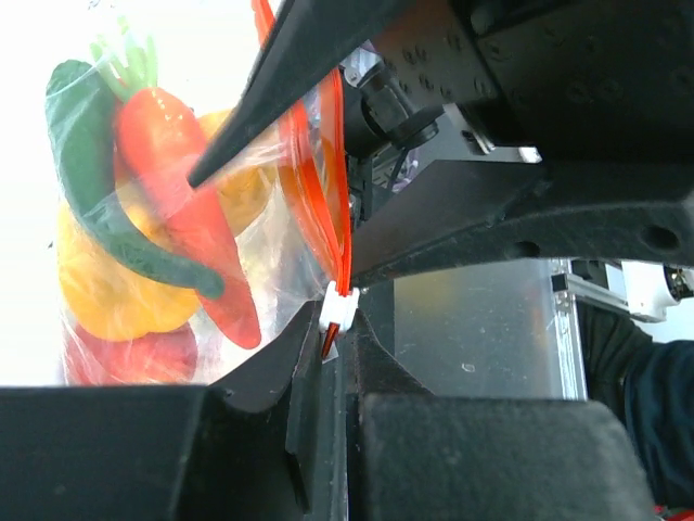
Query: how far away is point column 632, row 313 from the camera in this shot
Give it in centimeters.
Result: 91.8 cm
Query: camera distance: point column 484, row 98 less than point column 372, row 105?
Result: yes
Query: does the camera sit more than 80 cm from point column 351, row 89
Result: no
